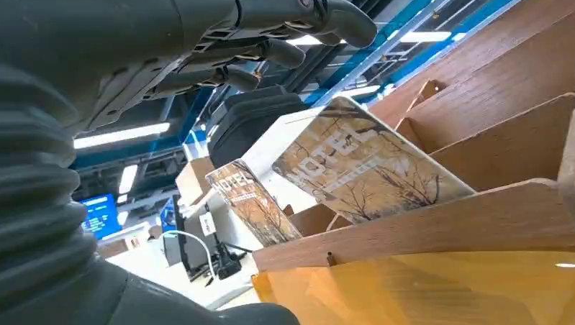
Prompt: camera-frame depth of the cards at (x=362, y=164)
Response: About 0.097 m.

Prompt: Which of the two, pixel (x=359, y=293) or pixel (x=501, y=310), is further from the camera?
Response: Pixel (x=359, y=293).

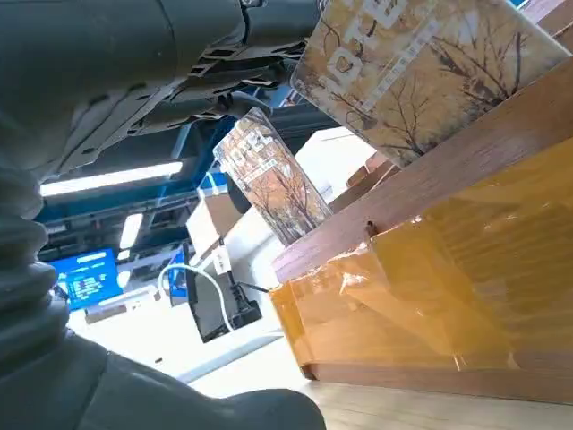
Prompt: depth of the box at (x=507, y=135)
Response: About 0.084 m.

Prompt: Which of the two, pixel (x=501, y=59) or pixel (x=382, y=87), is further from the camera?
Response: Pixel (x=382, y=87).

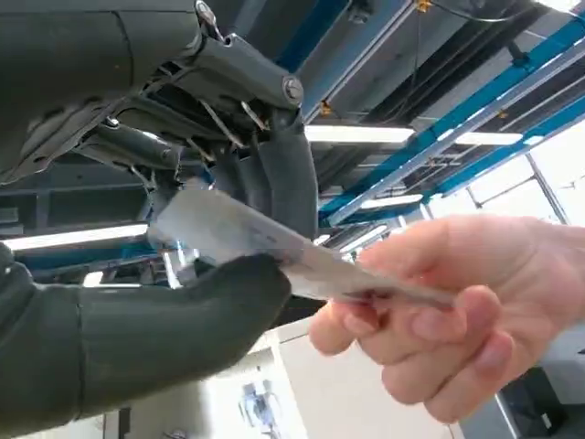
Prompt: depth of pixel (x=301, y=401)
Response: About 0.402 m.

